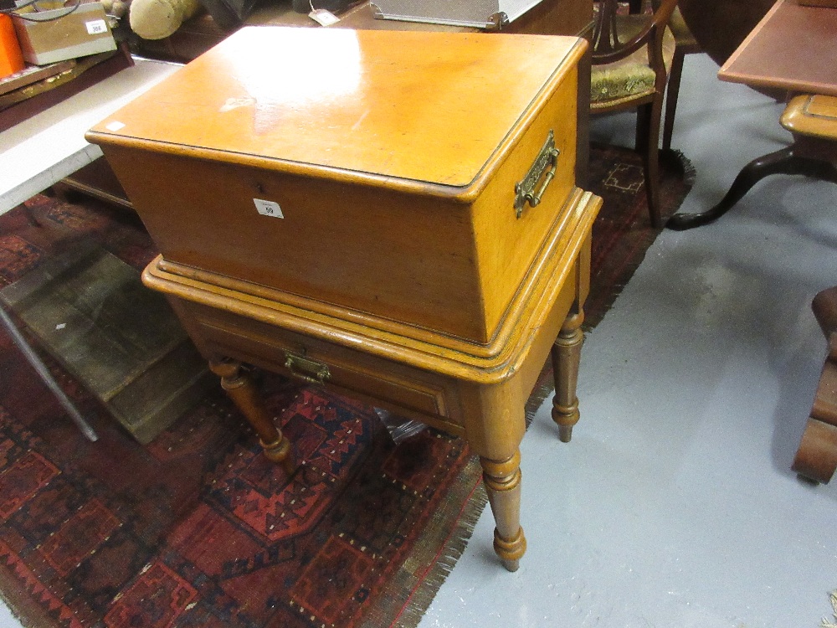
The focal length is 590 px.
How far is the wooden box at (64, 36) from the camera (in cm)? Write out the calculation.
Opposite edges: (17, 38), (107, 19)
Real size ≈ 21.3 cm
Size in pixels = √((107 − 17)² + (38 − 19)²) = 92 px
Depth = focal length × real size ÷ size in pixels = 590 × 21.3 ÷ 92 = 136.6 cm
